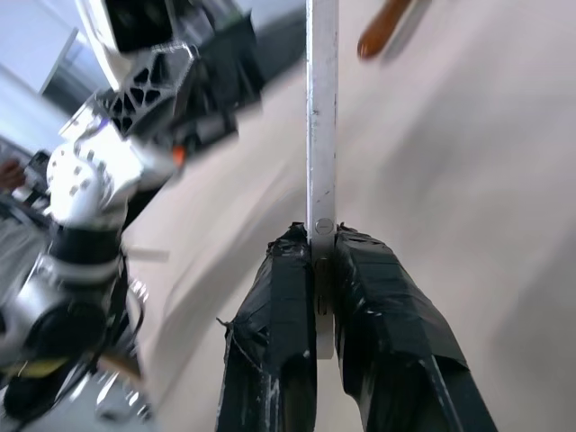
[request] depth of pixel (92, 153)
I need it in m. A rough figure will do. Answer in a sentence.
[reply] Pixel (92, 153) is at a depth of 0.25 m.
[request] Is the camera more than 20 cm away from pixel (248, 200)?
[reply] Yes
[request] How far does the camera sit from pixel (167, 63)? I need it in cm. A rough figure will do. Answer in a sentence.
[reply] In camera coordinates, pixel (167, 63) has a depth of 15 cm.
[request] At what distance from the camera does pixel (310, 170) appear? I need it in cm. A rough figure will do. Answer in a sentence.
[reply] Seen from the camera, pixel (310, 170) lies at a depth of 8 cm.
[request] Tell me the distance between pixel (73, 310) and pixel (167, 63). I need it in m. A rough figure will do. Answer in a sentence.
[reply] Going straight from pixel (73, 310) to pixel (167, 63) covers 0.23 m.
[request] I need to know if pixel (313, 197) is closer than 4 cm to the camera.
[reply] No
